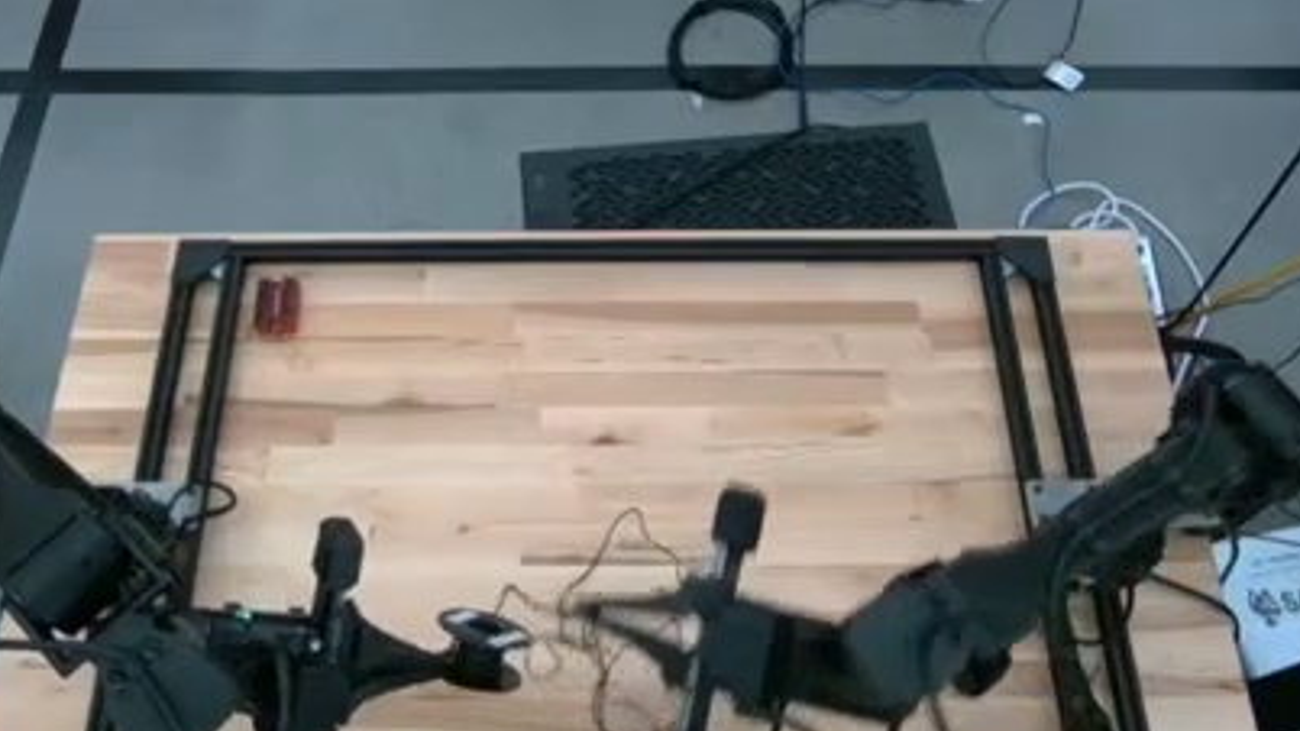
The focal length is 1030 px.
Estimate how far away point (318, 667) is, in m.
0.591
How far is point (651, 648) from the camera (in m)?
0.623
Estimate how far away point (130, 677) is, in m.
0.535
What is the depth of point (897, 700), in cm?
56.4
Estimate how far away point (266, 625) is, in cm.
64.3
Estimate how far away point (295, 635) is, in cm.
60.4
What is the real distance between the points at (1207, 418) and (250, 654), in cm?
59.8
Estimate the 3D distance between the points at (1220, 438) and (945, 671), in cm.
24.4
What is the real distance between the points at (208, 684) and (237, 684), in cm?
8.1
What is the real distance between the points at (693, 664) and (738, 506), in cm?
10.0
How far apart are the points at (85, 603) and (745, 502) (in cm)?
39.0
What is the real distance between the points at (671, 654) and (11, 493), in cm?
40.5
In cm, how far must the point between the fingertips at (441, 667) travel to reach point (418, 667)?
2.1
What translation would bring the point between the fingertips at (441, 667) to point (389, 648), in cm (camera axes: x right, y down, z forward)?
-3.0, -2.0, -2.9
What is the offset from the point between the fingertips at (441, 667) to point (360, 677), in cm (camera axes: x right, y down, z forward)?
-4.9, -0.1, -2.9
